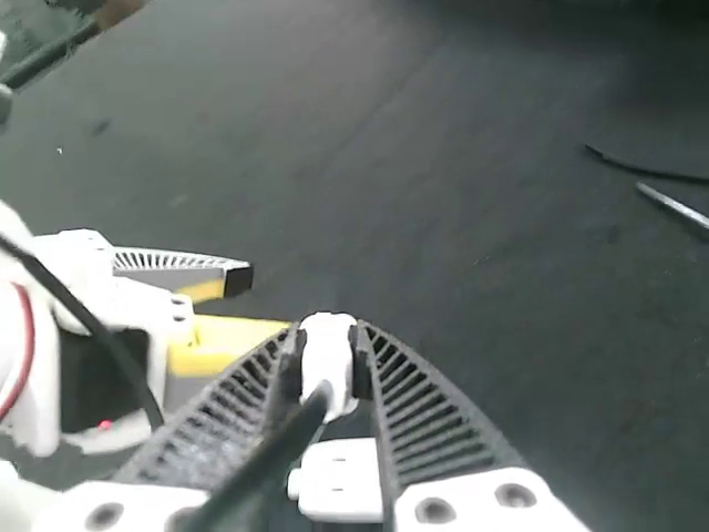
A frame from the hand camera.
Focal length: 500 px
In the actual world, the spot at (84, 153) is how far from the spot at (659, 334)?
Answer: approx 0.432 meters
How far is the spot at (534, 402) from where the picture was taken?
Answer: It's 0.228 meters away.
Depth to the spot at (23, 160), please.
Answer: It's about 0.445 meters away.
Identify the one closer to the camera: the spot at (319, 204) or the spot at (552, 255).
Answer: The spot at (552, 255).
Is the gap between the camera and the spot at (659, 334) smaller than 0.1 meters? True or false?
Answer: false
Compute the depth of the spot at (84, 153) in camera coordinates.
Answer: Looks like 0.427 meters.
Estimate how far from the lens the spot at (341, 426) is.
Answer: 0.242 meters or so.
